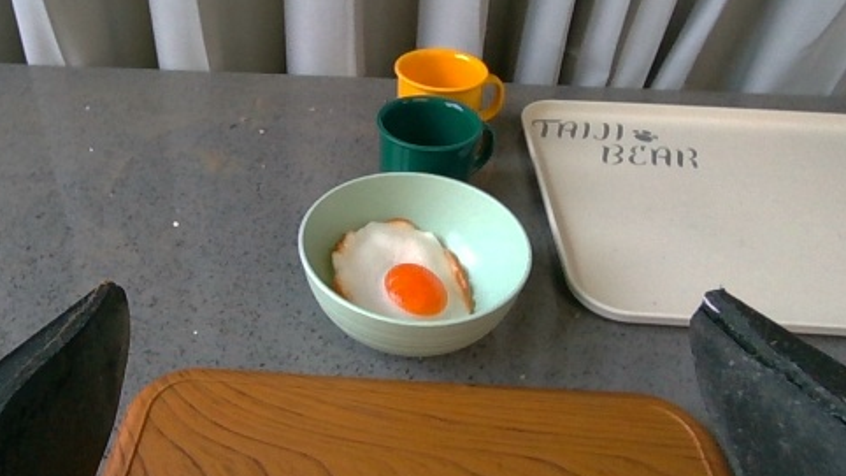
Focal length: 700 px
Q1. How far do I need to slide sideways to line up with the green bowl located at <473, 222> in centimetres? A rough figure will do. Don't use digits.
A1. right by seven centimetres

Q2. The distance from the gripper fingertips to the wooden cutting board located at <234, 471> is what in centimetres? A rough figure will do. Don't use digits.
A2. twenty-six centimetres

Q3. What forward distance along the gripper's axis separates the fingertips from the green bowl located at <473, 222> in centimetres? A rough figure will do. Don't use digits.
A3. twenty-nine centimetres

